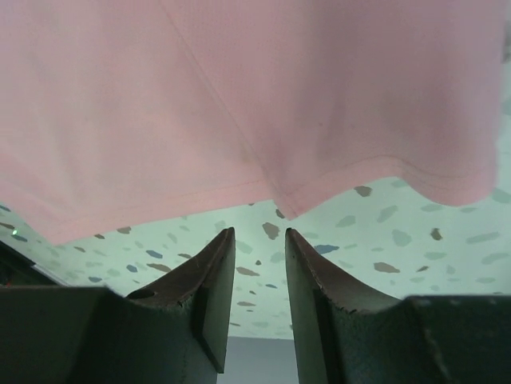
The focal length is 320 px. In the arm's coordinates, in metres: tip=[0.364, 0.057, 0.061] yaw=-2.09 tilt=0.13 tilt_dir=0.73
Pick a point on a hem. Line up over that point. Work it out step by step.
Hem: pixel (287, 201)
Going straight down, the gripper lands at: (270, 162)
Gap right in the picture ≈ 0.012 m
Gap up in the picture ≈ -0.032 m
Picture right, in the arm's axes = (cos(yaw), sin(yaw)) = (cos(-2.09), sin(-2.09)) = (-0.496, -0.868)
Picture up, in the arm's axes = (-sin(yaw), cos(yaw)) = (0.868, -0.496)
Move = gap right · picture right + gap up · picture up = 0.012 · (-0.496, -0.868) + (-0.032) · (0.868, -0.496) = (-0.034, 0.005) m
New position = tip + move = (0.364, 0.057) + (-0.034, 0.005) = (0.330, 0.062) m
Distance to move = √((-0.034)² + 0.005²) = 0.034 m
Lined up to begin with (within 0.02 m)? 0.034 ≥ 0.02, so no
